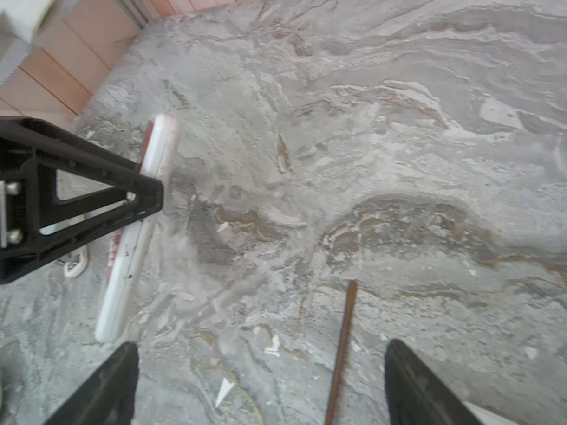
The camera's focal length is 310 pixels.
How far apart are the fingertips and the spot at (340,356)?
roughly 13.9 centimeters
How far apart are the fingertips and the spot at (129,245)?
roughly 11.4 centimeters
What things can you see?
Black gripper, white rod-like object, brown stick, marbled grey surface, pinkish tiles, small white scraps
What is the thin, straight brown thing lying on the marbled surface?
A thin brown stick
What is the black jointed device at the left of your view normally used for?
Gripping and picking things up
